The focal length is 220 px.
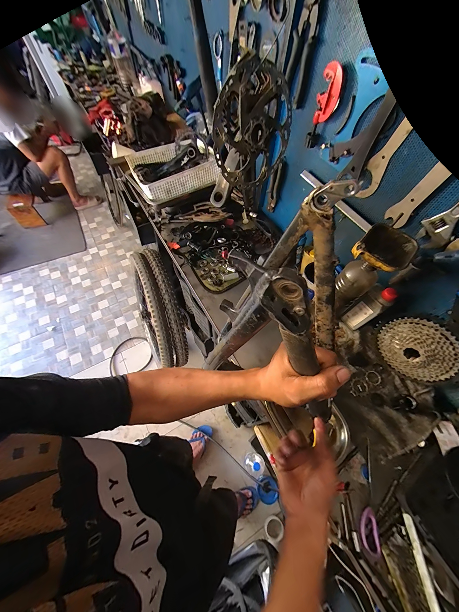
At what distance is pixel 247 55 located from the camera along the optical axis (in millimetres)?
360

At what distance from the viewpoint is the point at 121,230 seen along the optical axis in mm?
2034

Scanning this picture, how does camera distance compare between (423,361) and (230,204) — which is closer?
(423,361)

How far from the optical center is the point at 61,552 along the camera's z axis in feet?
0.558

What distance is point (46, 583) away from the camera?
0.154 meters

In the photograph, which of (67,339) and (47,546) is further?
(67,339)

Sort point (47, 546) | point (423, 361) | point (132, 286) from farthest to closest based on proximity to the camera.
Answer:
point (132, 286) → point (423, 361) → point (47, 546)

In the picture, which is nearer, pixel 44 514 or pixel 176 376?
pixel 44 514

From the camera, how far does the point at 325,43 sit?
0.459m

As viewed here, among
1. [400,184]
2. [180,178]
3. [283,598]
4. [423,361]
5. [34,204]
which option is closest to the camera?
[283,598]

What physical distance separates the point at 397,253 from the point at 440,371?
0.317m

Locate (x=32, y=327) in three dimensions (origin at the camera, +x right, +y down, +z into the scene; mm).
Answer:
(-1362, 147, 1503)

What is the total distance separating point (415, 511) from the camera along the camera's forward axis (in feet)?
1.369

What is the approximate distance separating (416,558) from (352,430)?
0.213 metres

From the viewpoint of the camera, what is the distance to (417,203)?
441 mm

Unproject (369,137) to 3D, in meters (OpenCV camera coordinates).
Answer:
(0.286, -0.343, 0.443)

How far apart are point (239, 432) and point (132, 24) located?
231.0 centimetres

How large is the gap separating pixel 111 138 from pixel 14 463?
1.483 meters

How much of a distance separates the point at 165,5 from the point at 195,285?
1.143 metres

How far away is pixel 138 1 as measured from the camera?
1.001m

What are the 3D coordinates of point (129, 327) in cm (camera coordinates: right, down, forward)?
(-71.8, 15.5, 155.9)

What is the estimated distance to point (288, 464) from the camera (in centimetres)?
38.8

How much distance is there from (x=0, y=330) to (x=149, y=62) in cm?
183.2
